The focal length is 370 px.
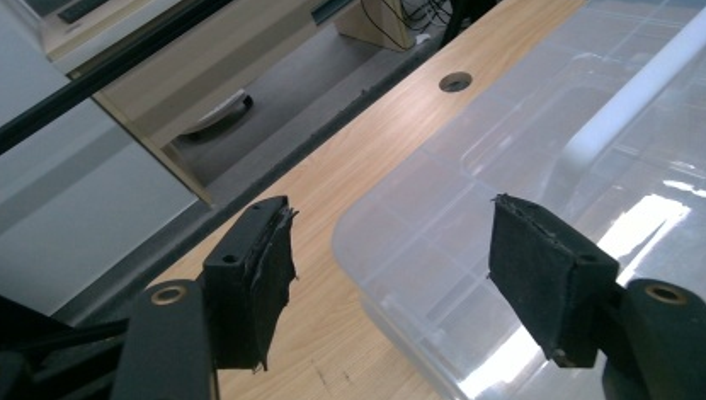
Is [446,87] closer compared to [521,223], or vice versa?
[521,223]

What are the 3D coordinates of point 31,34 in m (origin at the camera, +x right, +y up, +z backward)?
(-0.984, 0.505, -1.128)

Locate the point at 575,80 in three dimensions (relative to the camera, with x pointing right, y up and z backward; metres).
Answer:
(0.147, 0.079, -0.241)

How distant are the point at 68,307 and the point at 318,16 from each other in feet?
4.850

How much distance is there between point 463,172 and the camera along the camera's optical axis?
22.4cm

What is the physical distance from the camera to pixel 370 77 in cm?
174.7

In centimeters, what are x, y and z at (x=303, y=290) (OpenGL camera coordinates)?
(-5.7, -10.4, -42.5)

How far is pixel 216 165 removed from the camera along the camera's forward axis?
5.700 ft

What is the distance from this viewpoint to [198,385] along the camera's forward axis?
0.049 meters

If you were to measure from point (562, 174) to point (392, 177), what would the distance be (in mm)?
101

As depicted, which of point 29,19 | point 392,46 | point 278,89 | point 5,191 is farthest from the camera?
point 278,89

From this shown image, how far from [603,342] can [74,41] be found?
1.427 metres

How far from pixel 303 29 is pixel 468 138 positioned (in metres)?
1.413

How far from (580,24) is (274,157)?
1.448m

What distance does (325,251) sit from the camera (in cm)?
44.8

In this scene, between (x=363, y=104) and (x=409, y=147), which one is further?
(x=363, y=104)

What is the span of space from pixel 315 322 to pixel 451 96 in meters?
0.371

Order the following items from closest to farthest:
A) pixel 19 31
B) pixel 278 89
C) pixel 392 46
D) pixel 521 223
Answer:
1. pixel 521 223
2. pixel 19 31
3. pixel 392 46
4. pixel 278 89

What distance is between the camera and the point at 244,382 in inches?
14.98

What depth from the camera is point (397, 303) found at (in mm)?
190

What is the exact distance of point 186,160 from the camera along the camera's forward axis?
1859 millimetres

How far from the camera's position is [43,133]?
3.681 ft

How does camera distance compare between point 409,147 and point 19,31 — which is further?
point 19,31
